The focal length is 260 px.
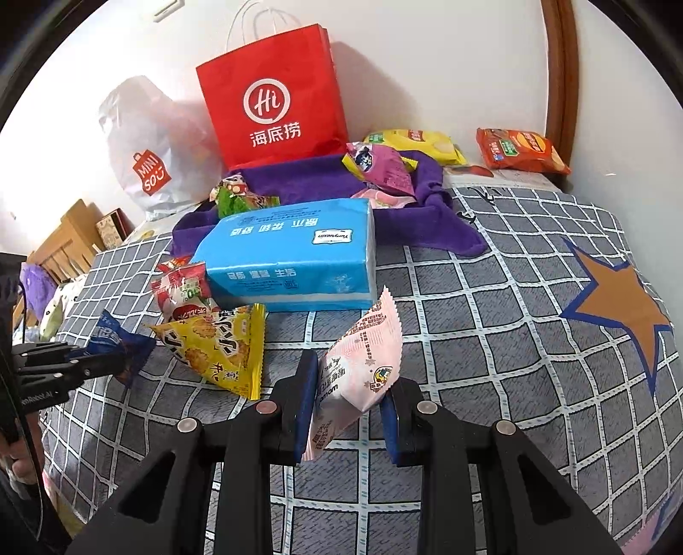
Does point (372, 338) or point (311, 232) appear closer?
point (372, 338)

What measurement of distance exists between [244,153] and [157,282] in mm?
334

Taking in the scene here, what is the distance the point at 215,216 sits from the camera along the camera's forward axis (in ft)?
1.145

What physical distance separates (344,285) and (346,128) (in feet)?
1.408

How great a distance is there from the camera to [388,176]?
304mm

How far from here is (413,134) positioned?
0.410 metres

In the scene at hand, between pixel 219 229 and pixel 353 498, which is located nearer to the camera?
pixel 353 498

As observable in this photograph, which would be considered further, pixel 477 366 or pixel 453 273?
pixel 453 273

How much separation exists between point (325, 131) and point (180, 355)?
38.6 cm

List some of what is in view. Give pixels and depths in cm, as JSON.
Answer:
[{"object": "pink snack packet", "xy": [363, 363], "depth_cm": 9.4}, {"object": "orange chip bag", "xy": [521, 149], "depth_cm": 36.2}]

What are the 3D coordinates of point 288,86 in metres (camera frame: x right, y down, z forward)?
(-0.093, -0.325, 0.320)

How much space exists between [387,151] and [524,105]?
0.401m

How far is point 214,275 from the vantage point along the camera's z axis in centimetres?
18.7

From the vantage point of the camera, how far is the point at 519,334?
0.533ft

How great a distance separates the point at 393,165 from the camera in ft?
0.981

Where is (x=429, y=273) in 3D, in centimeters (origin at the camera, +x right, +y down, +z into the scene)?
(7.2, -1.6, 22.3)

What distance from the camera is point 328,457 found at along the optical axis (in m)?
0.126

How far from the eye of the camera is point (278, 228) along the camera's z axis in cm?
19.9
